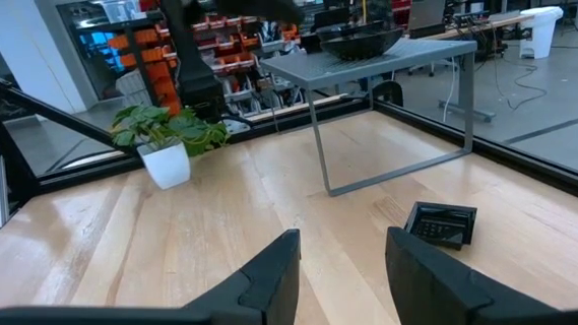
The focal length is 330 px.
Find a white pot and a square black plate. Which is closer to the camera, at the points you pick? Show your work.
White pot: pixel (166, 161), depth ≈ 53.0 cm
Square black plate: pixel (441, 222), depth ≈ 34.0 cm
Compare the depths: 34.0 < 53.0
Answer: square black plate
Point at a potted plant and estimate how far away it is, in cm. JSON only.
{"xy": [177, 137], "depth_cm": 53.3}
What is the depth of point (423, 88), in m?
3.756
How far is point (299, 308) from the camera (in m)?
0.284
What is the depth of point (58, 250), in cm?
43.8
